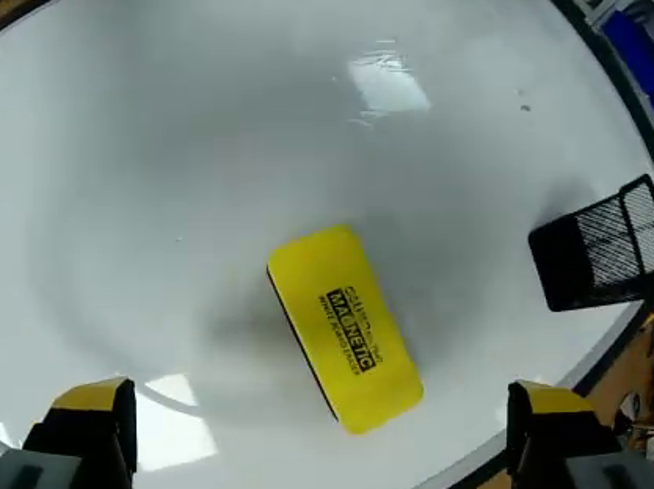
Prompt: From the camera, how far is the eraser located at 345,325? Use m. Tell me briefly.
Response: The eraser located at 345,325 has a depth from the camera of 0.17 meters.

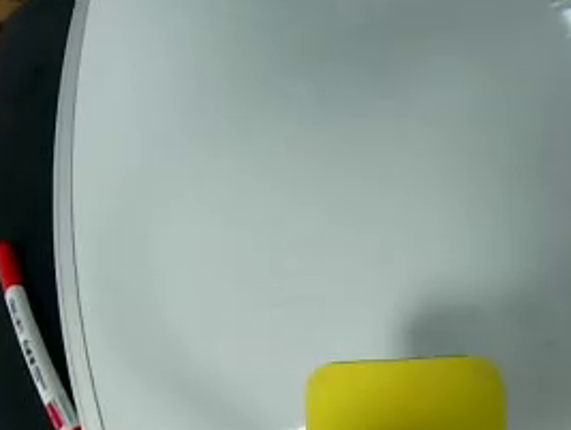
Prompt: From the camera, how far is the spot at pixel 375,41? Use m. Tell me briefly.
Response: The spot at pixel 375,41 has a depth from the camera of 0.22 meters.

